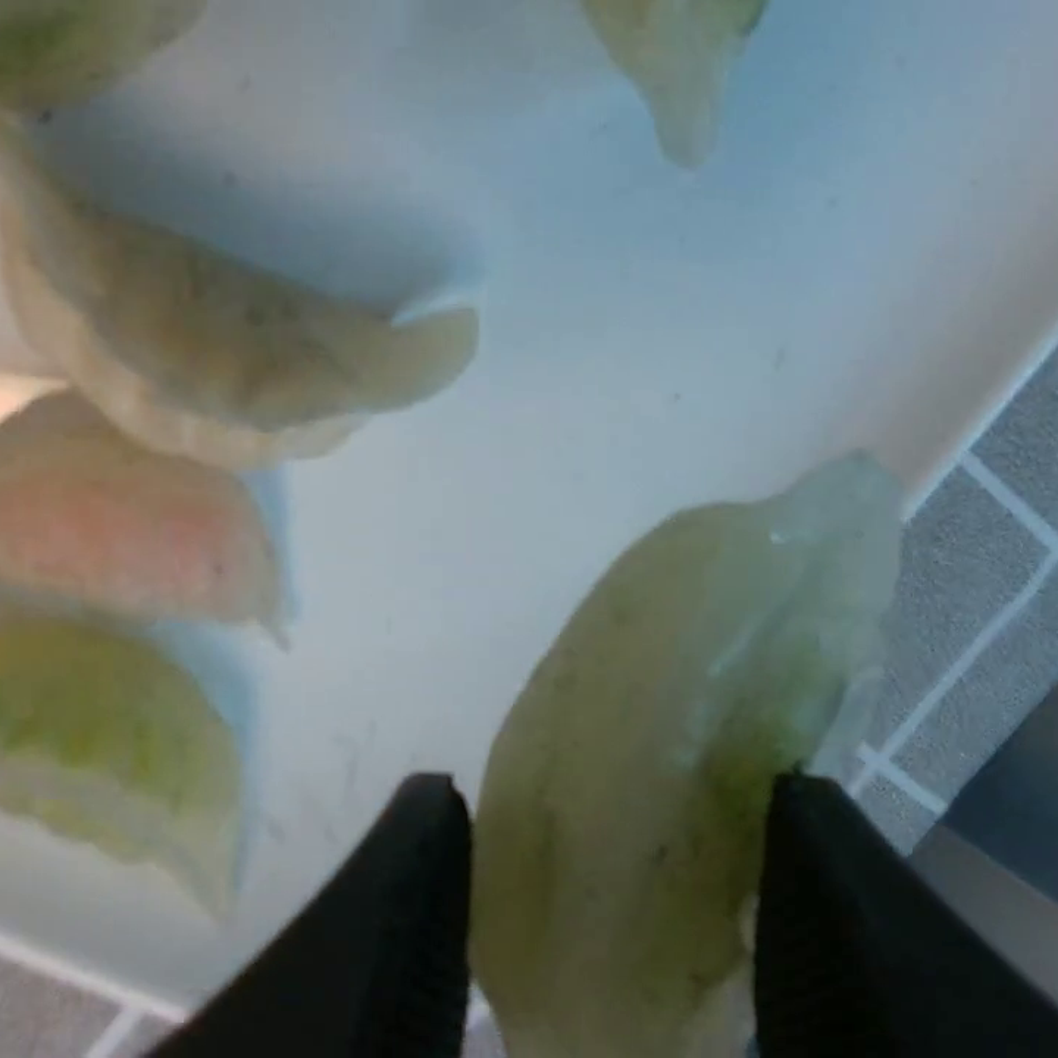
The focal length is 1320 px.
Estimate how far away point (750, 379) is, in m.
0.193
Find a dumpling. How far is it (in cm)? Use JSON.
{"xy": [240, 369], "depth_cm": 15.3}
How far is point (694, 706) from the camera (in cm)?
11.1
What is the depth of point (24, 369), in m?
0.161
